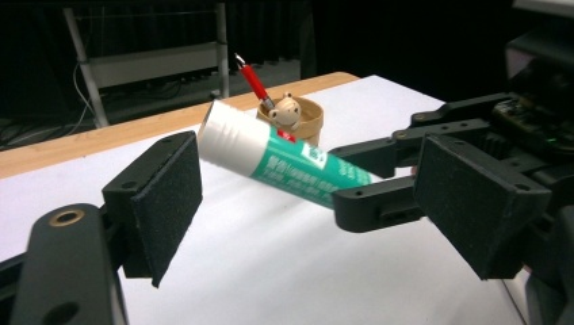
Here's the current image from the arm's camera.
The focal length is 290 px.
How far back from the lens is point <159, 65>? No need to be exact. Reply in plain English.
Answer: That's 1642 millimeters.
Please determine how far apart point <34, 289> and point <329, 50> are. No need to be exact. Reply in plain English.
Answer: The distance is about 1496 millimeters.
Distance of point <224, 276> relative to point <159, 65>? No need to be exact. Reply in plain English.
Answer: The distance is about 1676 millimeters.
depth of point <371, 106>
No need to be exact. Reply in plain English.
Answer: Estimated at 548 millimeters.
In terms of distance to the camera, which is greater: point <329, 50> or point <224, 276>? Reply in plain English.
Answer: My answer is point <329, 50>.
